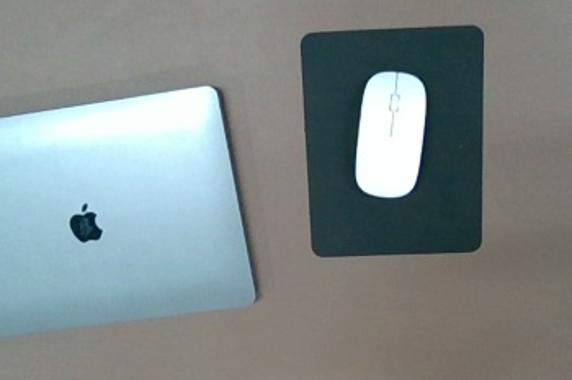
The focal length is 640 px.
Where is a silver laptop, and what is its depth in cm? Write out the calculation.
Pixel: (92, 214)
Edge pixels: (63, 109), (96, 324)
Apparent span = sqrt((96 - 63)^2 + (324 - 109)^2) = 218 px
Physical span: about 21.1 cm
Distance = focal length * physical span / apparent span = 640 * 21.1 / 218 = 61.9 cm
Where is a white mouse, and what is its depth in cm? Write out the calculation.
Pixel: (391, 137)
Edge pixels: (384, 196), (397, 72)
Apparent span = sqrt((397 - 384)^2 + (196 - 72)^2) = 125 px
Physical span: about 11.0 cm
Distance = focal length * physical span / apparent span = 640 * 11.0 / 125 = 56.3 cm
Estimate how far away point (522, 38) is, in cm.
56.6
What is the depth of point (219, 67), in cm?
57.8
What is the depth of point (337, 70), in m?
0.575
